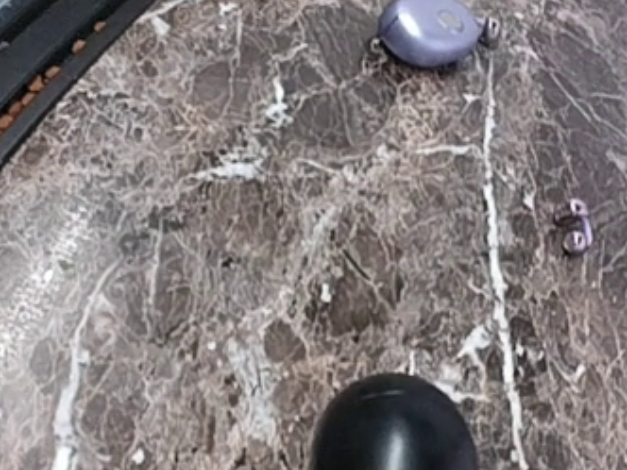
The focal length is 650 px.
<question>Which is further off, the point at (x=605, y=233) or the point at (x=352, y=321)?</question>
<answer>point at (x=605, y=233)</answer>
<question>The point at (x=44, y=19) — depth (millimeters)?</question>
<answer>281</answer>
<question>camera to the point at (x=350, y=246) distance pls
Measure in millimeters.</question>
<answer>268</answer>
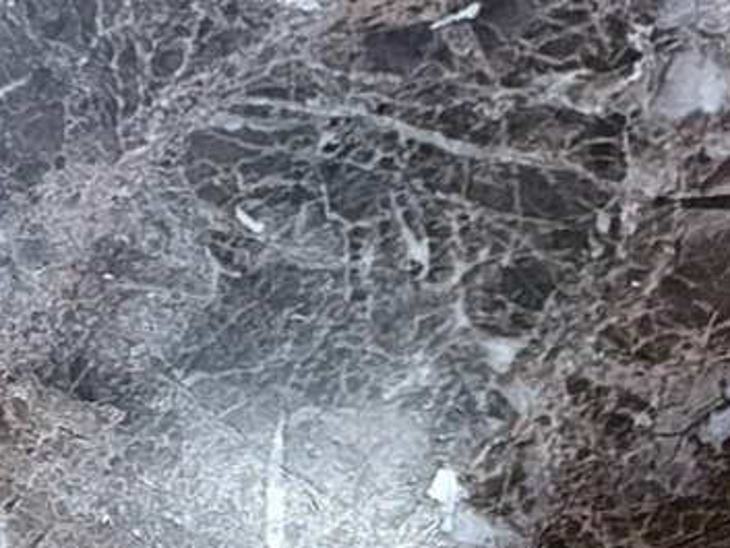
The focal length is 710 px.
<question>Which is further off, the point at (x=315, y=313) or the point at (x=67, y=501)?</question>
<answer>point at (x=67, y=501)</answer>
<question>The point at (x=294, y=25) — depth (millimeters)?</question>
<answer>120</answer>
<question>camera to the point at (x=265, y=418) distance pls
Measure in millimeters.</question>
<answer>125</answer>
